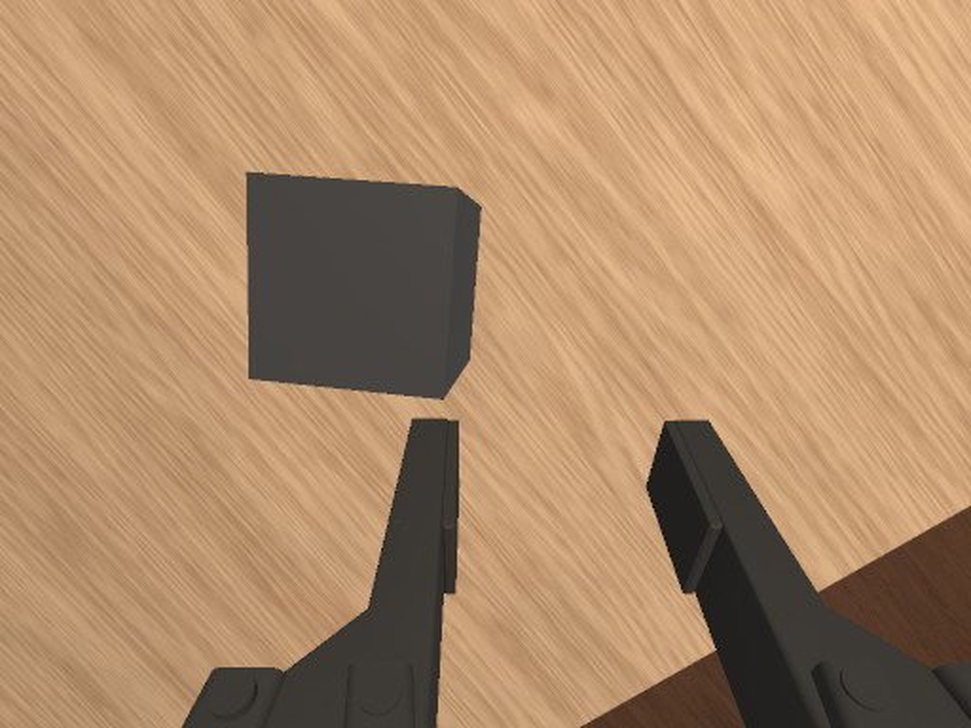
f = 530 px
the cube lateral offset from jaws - left: 1.6 inches
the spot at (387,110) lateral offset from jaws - left: 1.6 inches
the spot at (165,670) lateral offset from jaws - left: 5.4 inches
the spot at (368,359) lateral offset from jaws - left: 1.6 inches
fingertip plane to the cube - 1.4 inches
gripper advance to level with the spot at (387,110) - 3.9 inches
